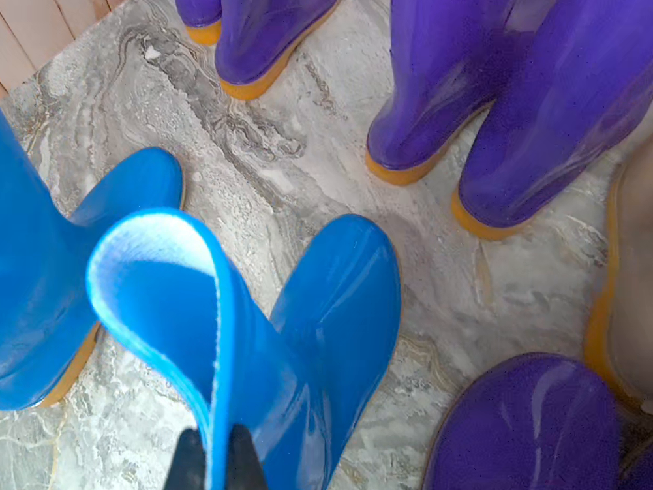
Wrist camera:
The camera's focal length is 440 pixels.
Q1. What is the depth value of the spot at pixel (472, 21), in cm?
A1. 26.9 cm.

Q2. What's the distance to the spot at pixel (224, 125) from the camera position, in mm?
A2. 449 mm.

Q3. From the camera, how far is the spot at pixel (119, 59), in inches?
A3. 18.8 in.

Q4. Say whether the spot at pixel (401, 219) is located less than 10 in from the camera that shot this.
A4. No.

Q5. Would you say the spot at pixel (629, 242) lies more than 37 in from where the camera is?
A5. No.

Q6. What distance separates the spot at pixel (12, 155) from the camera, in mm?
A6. 198 mm.

